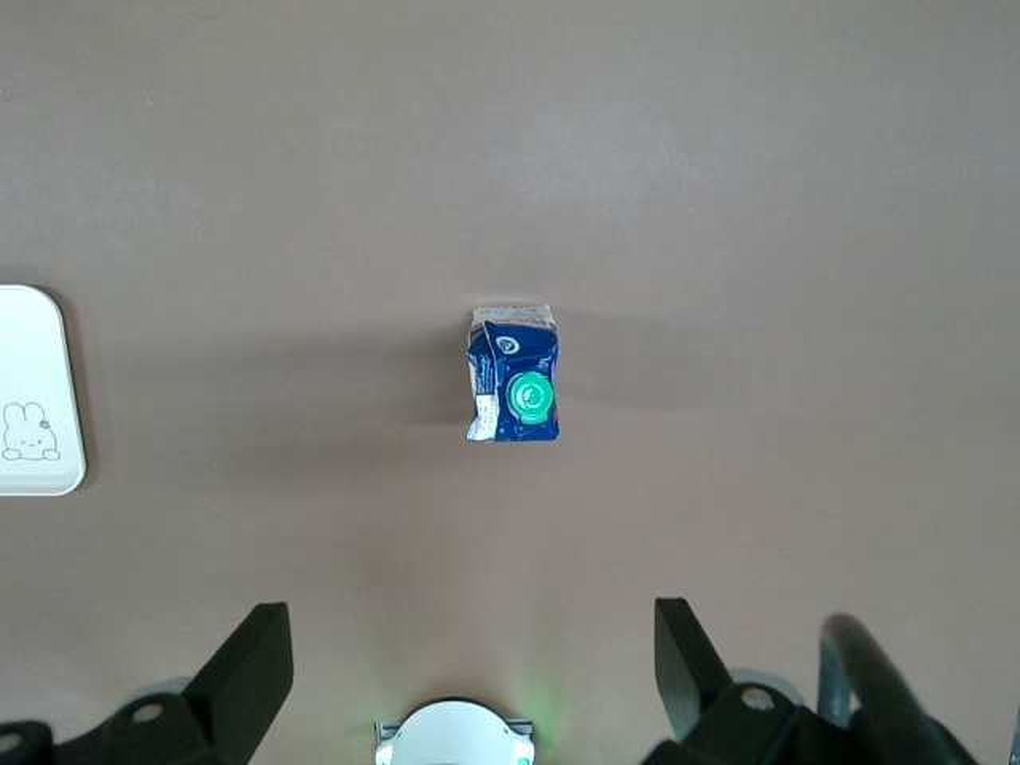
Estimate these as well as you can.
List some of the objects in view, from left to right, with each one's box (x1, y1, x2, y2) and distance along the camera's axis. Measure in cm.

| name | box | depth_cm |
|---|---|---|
| white plastic tray | [0, 285, 86, 496] | 64.4 |
| blue milk carton | [467, 306, 559, 441] | 44.0 |

